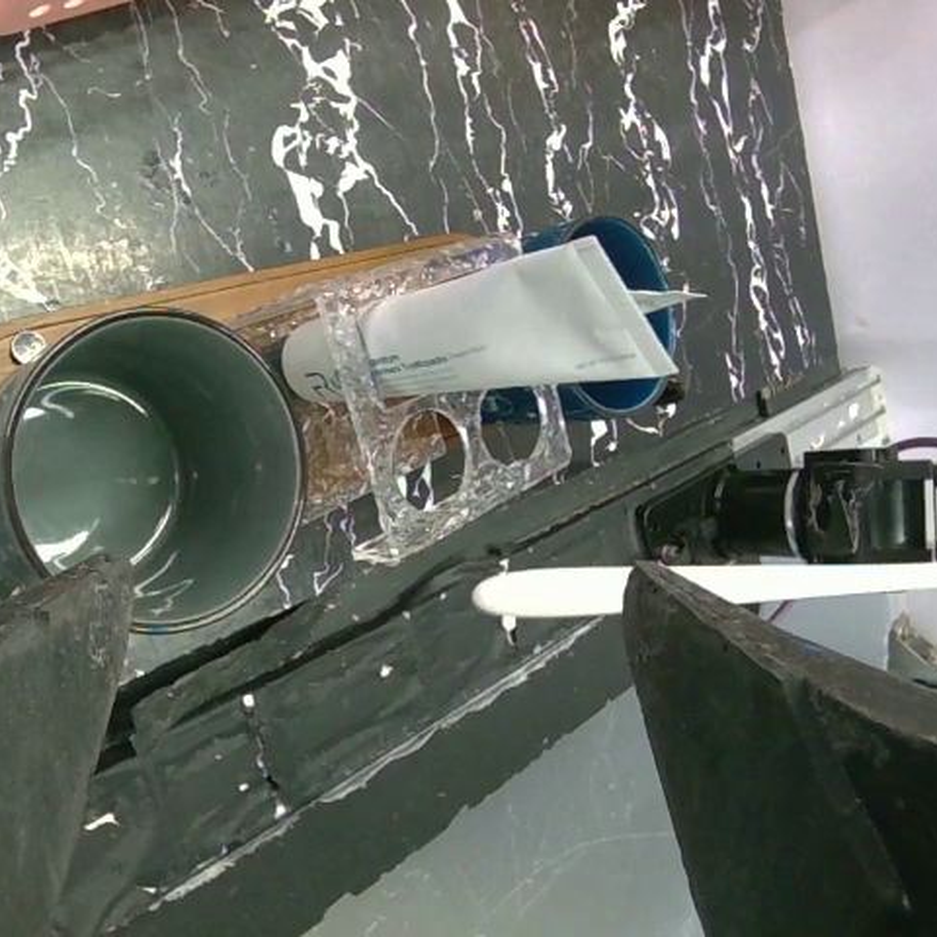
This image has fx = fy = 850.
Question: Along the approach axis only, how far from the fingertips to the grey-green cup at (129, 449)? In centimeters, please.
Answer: It's 12.0 cm.

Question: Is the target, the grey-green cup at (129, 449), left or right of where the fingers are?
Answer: Left, I think.

